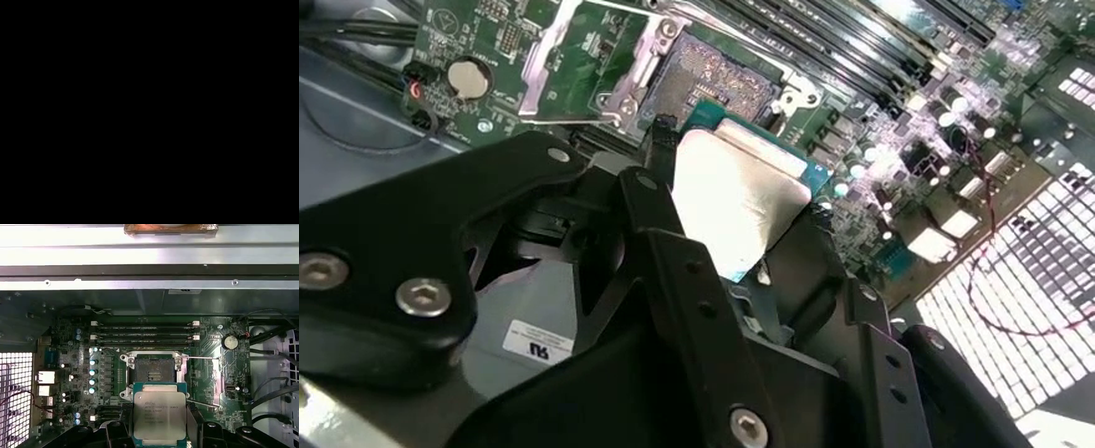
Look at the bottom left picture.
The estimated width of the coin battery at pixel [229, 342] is 1 inch.
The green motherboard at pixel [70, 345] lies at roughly 11 inches from the camera.
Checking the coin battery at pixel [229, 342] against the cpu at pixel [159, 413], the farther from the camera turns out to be the coin battery.
